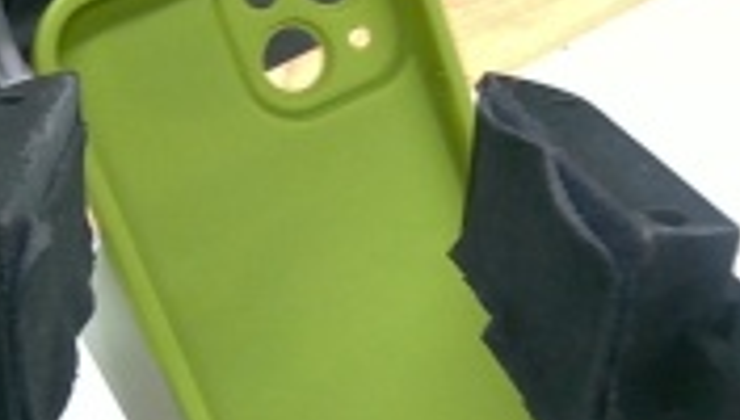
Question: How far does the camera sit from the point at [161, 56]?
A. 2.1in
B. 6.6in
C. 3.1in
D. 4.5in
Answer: B

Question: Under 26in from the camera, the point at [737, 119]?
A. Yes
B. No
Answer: A

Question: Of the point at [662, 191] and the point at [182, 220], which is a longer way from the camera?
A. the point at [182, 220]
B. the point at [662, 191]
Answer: A

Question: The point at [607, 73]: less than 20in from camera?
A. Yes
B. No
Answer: A

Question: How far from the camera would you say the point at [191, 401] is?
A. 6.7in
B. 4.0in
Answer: A

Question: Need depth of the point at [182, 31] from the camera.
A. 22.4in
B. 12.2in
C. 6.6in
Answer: C

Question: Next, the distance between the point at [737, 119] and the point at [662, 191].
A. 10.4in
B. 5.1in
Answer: A

